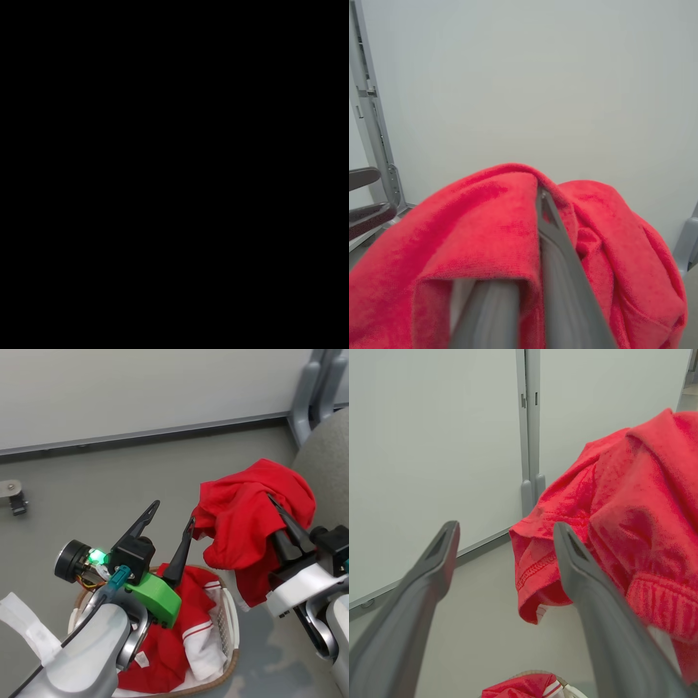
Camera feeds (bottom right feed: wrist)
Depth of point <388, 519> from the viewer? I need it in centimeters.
Its depth is about 54.6 centimeters.
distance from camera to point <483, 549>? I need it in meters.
About 0.862 meters.
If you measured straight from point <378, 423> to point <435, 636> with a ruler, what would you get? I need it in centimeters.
It's about 52.0 centimeters.
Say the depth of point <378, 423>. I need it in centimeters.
44.7 centimeters or so.
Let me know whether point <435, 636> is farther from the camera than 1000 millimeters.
Nope
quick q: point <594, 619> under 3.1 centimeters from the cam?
Nope
